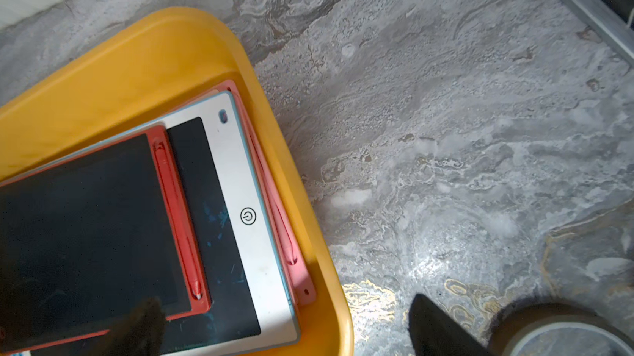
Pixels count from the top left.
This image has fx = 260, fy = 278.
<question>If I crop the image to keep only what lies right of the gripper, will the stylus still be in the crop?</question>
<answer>no</answer>
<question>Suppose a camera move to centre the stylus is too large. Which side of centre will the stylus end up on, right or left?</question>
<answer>right</answer>
